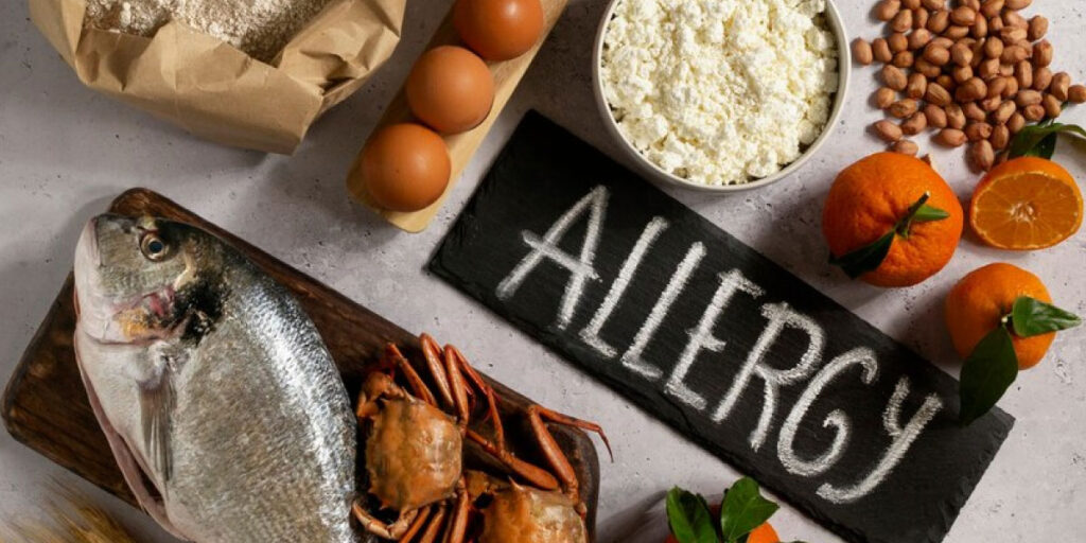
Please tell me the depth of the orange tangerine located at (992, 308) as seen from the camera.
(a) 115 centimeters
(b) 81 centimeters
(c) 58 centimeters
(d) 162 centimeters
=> b
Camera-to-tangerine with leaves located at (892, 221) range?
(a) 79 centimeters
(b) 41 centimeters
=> a
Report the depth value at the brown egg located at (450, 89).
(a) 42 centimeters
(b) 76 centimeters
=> b
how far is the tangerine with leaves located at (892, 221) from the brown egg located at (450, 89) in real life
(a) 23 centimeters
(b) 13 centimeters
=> a
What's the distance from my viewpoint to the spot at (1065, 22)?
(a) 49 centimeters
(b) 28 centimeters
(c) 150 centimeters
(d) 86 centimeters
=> d
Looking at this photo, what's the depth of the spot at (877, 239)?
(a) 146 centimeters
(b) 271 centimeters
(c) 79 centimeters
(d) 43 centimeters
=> c
